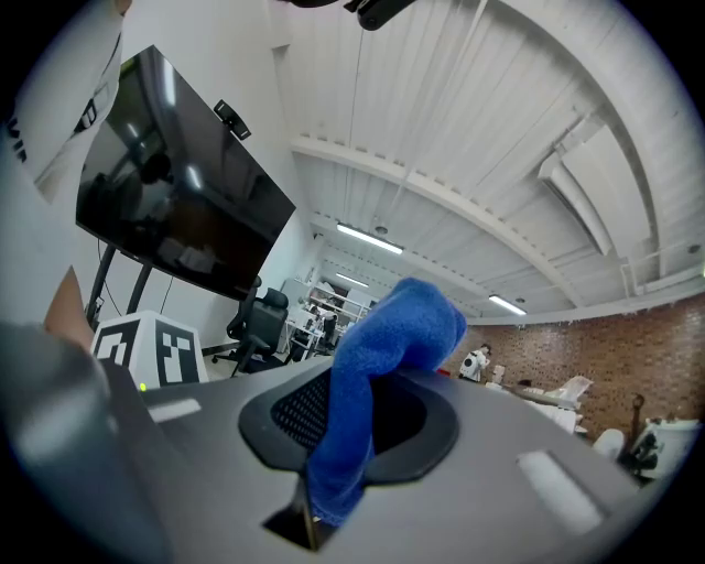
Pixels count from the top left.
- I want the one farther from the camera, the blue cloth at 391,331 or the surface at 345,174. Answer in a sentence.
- My answer is the surface at 345,174.
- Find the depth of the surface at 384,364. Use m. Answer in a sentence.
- The camera is 0.07 m from the surface at 384,364.
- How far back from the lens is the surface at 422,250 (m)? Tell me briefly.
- About 3.13 m.
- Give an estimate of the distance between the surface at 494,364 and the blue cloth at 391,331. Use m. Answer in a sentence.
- I'd say 5.31 m.
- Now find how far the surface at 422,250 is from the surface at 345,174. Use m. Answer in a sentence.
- I get 2.01 m.
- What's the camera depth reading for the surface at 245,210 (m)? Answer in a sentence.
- The camera is 0.77 m from the surface at 245,210.
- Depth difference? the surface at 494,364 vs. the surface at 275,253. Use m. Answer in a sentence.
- Depth difference is 0.72 m.
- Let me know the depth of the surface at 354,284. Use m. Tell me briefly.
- 4.61 m.
